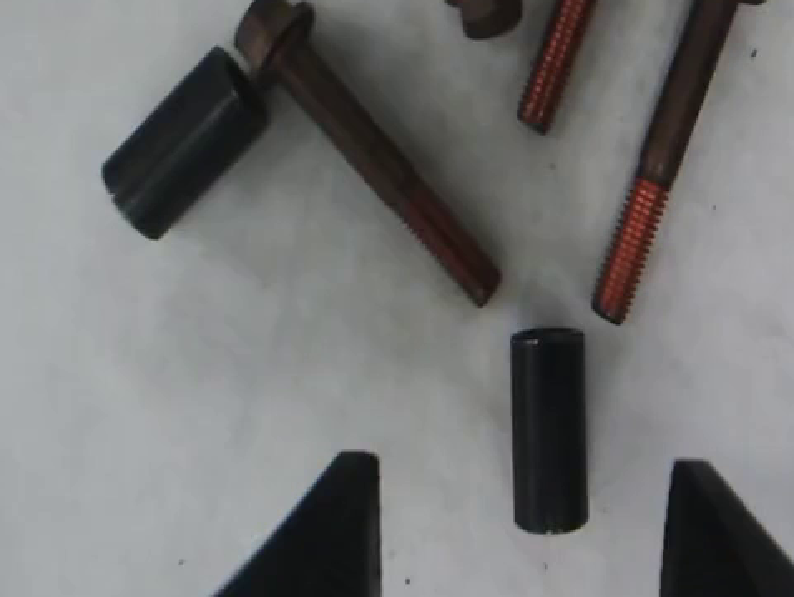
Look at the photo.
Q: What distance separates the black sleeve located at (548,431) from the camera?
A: Roughly 6 in
